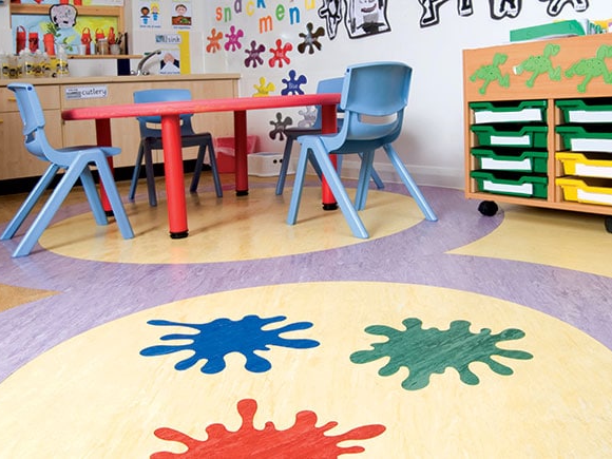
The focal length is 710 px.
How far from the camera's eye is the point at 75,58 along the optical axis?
572cm

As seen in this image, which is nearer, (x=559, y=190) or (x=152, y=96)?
(x=559, y=190)

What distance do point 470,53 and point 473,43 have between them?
0.99 m

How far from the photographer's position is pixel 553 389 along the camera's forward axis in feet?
4.95

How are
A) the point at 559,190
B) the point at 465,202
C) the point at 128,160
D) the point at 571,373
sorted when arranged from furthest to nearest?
the point at 128,160
the point at 465,202
the point at 559,190
the point at 571,373

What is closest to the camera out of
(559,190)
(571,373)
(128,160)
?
(571,373)

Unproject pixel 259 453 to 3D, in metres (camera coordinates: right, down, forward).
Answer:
(-0.08, 0.40, 1.28)

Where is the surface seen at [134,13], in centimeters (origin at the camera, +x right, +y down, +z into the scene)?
(-146, -185, 609)

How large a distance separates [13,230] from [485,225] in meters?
2.24

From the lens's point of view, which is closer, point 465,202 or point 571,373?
point 571,373

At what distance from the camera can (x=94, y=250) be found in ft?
10.1

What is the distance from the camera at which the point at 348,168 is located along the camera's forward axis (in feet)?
17.6

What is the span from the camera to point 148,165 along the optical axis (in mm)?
4283

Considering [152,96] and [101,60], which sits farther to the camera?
[101,60]

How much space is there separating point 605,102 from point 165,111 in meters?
1.88

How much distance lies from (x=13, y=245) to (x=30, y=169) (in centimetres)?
195

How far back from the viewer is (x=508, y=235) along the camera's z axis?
3.05 m

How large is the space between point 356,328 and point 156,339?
1.77 feet

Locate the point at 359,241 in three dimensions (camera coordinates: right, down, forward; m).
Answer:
(0.23, 0.05, 3.03)

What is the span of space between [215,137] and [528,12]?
2904mm

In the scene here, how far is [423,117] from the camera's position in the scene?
469 cm

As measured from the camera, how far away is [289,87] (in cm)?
572

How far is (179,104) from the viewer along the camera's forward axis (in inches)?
121
